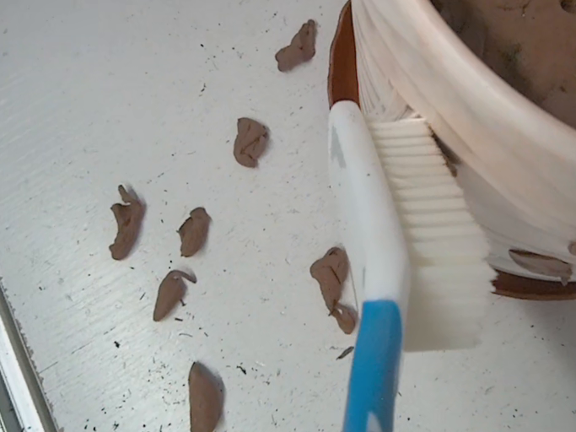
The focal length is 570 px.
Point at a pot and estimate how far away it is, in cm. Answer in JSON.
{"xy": [573, 191], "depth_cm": 13.0}
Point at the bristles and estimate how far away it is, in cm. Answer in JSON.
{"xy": [433, 228], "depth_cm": 12.4}
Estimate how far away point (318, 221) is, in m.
0.301
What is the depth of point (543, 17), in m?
0.180
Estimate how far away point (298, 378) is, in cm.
28.2
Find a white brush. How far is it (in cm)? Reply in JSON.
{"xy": [372, 218], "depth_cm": 12.1}
